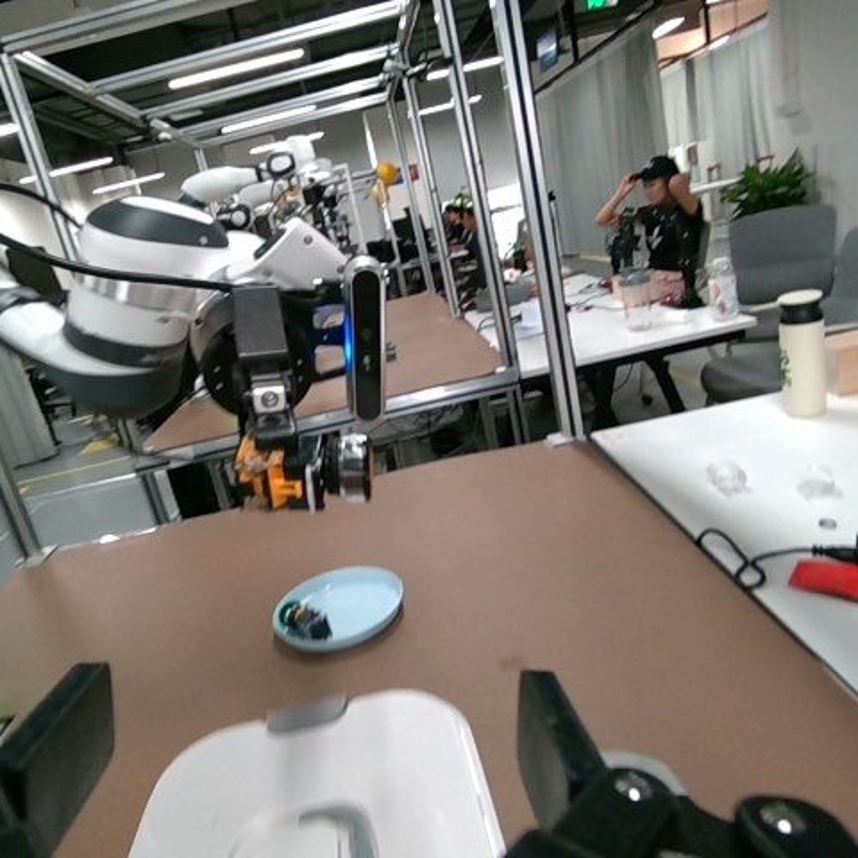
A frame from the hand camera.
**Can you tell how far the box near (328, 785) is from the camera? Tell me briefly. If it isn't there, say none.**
Roughly 18.4 inches from the viewpoint.

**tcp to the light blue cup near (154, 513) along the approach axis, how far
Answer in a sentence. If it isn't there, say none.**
none

